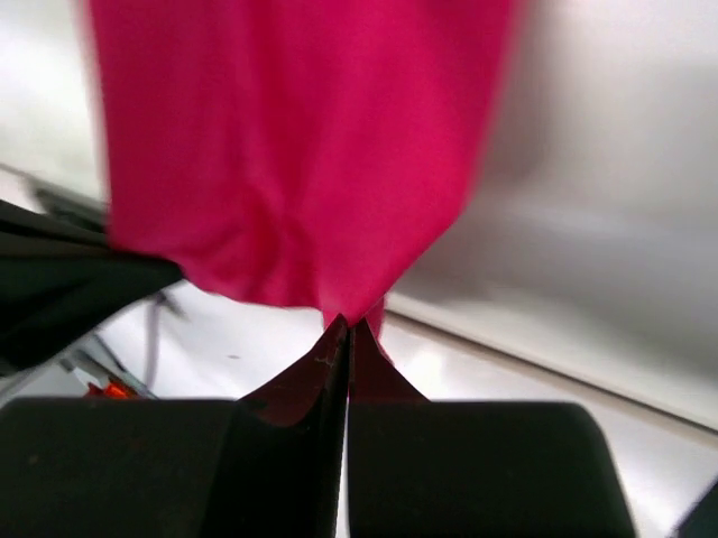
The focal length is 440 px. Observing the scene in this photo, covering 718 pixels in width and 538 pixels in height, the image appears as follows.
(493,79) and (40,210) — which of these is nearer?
(493,79)

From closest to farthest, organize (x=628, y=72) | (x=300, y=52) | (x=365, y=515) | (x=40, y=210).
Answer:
(x=365, y=515) → (x=628, y=72) → (x=300, y=52) → (x=40, y=210)

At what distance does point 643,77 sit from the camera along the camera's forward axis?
0.12m

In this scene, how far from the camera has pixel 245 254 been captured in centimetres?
20.1

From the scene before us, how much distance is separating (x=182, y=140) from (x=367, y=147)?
82mm

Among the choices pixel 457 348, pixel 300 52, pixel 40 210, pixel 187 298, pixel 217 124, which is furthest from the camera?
pixel 40 210

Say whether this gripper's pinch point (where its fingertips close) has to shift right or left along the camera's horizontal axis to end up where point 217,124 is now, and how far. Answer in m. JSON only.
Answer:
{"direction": "left", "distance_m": 0.057}

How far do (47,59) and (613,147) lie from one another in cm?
35.9

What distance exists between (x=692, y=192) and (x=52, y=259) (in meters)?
0.23

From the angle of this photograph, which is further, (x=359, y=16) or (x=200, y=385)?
(x=200, y=385)

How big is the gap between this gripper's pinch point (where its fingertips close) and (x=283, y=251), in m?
0.07

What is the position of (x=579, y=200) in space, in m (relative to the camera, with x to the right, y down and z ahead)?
(0.070, -0.022, 0.146)

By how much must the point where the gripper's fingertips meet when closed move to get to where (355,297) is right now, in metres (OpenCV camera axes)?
(0.000, -0.007, 0.021)

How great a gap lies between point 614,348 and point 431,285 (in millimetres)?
81

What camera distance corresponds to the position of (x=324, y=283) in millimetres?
193

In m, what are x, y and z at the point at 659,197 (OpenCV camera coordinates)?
(0.087, -0.020, 0.131)

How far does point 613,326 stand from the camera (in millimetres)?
168

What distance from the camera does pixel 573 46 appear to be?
0.12 metres

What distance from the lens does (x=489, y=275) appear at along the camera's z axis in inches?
7.41

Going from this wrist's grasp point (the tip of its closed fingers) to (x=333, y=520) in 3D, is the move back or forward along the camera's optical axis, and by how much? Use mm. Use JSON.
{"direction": "back", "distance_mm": 71}

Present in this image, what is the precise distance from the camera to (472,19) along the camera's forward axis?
0.12 meters

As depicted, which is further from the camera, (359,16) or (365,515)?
(359,16)

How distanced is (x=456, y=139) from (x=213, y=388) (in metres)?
0.52

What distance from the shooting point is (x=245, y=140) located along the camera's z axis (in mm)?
183

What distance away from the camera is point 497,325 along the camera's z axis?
20.3cm

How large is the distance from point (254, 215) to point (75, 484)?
0.17 metres

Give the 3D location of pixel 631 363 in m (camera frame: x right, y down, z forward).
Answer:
(0.104, 0.039, 0.173)
